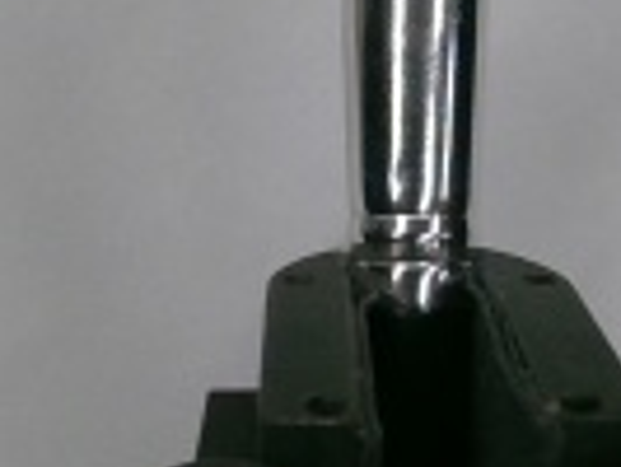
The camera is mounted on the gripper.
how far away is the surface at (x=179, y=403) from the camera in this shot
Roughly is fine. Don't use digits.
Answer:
Seven inches
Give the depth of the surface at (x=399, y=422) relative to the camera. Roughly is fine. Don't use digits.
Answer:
Three inches
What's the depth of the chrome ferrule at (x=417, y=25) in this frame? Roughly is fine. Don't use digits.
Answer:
Three inches
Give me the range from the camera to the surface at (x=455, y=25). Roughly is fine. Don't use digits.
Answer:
Three inches
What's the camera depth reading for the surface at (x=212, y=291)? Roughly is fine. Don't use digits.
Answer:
Seven inches
